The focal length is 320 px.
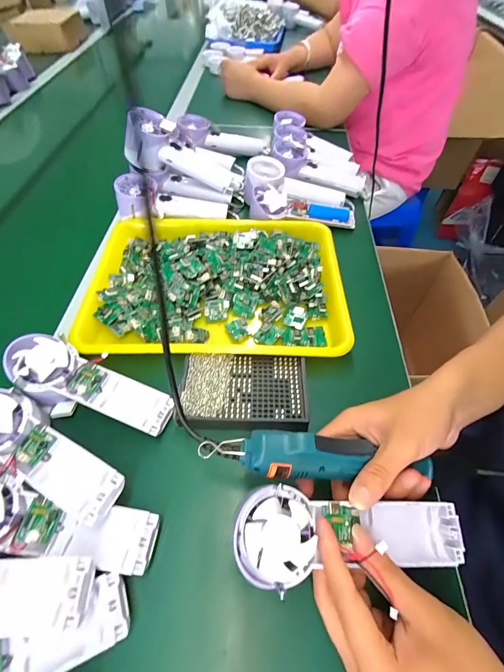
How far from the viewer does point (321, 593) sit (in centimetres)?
23.0

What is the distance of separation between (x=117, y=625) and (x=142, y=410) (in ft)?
0.539

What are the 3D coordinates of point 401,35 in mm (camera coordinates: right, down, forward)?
(290, -583, 621)

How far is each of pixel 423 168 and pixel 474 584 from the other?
92.3 cm

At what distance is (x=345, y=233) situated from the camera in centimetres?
53.5

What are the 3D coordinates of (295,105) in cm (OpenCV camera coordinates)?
(10.4, -55.5, 77.0)

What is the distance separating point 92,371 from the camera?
0.342 m

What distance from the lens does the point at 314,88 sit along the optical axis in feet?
2.351

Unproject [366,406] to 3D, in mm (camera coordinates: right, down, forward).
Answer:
(102, 63, 286)

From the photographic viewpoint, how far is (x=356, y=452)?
0.846ft

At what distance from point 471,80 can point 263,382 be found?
1.470m

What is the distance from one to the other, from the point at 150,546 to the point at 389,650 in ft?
0.591

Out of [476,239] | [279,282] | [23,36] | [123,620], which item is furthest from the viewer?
[476,239]

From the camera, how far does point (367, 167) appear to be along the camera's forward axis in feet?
2.934

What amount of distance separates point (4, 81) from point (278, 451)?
1.055 metres

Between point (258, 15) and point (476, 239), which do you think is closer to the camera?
point (258, 15)

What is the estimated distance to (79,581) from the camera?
0.226 metres

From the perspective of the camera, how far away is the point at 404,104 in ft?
2.486

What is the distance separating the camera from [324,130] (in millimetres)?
758

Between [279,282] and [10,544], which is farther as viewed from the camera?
[279,282]

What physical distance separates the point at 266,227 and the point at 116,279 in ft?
0.777

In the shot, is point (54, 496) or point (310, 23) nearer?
point (54, 496)

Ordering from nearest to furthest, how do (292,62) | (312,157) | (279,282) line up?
(279,282) < (312,157) < (292,62)
